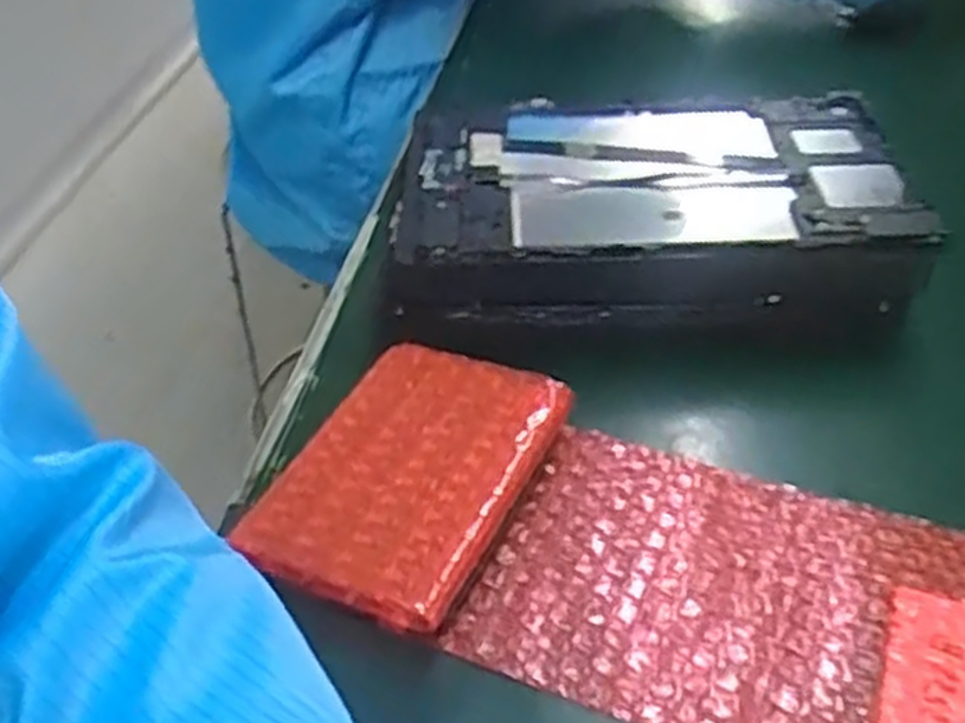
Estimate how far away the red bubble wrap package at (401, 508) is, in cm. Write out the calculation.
Opposite edges: (471, 358), (325, 598)
Real size ≈ 11.2 cm
Size in the image = √((471 − 325)² + (598 − 358)²) = 281 px
Focal length ≈ 990 px
Depth = focal length × real size / size in the image = 990 × 11.2 / 281 = 39.5 cm
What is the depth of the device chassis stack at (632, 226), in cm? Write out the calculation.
Opposite edges: (390, 219), (940, 216)
Real size ≈ 28.3 cm
Size in the image = √((940 − 390)² + (219 − 216)²) = 550 px
Depth = focal length × real size / size in the image = 990 × 28.3 / 550 = 50.9 cm
